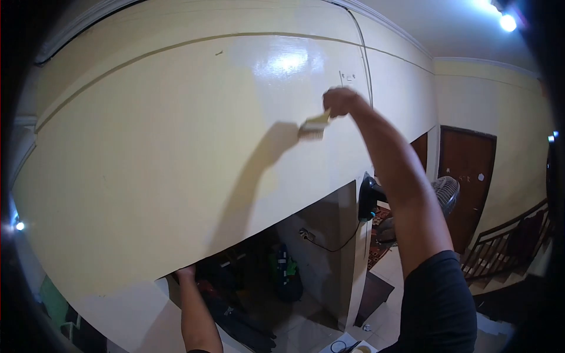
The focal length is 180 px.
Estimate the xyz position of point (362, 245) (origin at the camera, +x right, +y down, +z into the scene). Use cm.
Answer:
(46.9, 39.8, 97.1)

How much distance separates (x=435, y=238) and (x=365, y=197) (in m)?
0.689

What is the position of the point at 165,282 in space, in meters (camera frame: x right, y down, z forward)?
(-0.431, 0.371, 0.466)

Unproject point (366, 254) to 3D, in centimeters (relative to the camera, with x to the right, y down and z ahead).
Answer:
(54.5, 50.1, 104.4)

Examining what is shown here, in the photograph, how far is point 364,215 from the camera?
2.814 ft

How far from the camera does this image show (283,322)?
81.39 inches

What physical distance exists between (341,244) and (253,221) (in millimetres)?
782

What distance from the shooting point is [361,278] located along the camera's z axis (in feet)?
3.832

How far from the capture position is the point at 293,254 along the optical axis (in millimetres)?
2121

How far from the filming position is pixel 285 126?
53.6 centimetres

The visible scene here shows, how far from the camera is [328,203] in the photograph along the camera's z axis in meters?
1.013

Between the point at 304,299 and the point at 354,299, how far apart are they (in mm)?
1139

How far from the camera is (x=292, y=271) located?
6.907ft

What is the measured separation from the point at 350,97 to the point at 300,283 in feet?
7.793

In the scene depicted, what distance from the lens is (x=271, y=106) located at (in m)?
0.506

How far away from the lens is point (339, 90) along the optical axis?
1.276 ft
